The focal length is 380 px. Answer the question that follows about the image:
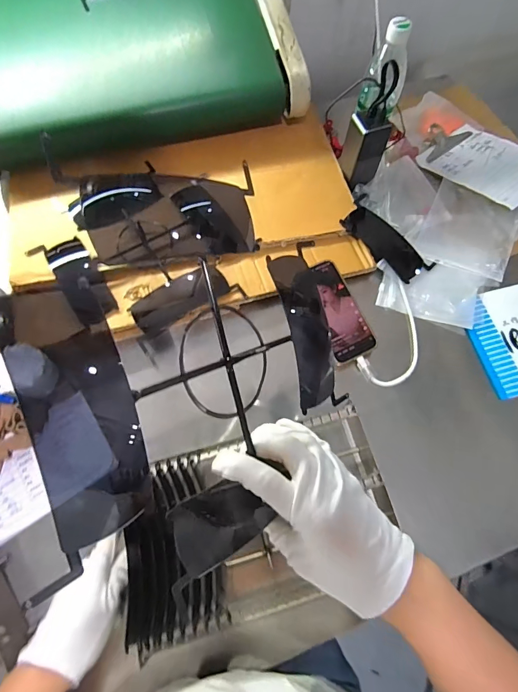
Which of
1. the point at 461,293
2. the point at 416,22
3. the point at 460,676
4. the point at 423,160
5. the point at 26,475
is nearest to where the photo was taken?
the point at 460,676

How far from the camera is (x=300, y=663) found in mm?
443

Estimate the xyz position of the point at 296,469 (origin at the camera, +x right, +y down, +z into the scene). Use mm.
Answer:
(28, 92, 287)

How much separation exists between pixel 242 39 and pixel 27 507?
81.2cm

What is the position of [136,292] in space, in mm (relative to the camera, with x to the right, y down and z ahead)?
(-191, -82, 596)

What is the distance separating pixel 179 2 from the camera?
0.679 m

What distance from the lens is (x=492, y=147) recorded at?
2.321 feet

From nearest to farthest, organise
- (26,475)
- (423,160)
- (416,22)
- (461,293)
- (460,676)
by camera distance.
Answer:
(460,676) → (26,475) → (461,293) → (423,160) → (416,22)

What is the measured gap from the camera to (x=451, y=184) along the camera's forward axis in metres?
0.693

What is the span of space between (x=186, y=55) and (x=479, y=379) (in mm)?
725

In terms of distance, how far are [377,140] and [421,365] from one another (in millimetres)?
371

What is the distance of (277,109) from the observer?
28.07 inches

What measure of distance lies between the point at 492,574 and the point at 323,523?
1.228m

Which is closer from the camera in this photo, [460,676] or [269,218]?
[460,676]

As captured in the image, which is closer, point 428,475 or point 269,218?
point 428,475

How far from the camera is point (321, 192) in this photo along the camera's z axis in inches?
26.92

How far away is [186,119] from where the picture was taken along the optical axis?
69.3 centimetres

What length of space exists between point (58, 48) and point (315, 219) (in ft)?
1.711

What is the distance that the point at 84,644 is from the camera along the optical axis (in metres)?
0.346

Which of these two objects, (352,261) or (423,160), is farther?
(423,160)

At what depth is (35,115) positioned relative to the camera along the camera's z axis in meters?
0.614

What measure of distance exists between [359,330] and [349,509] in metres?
0.346

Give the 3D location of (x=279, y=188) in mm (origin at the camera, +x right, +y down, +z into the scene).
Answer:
(36, -281, 684)
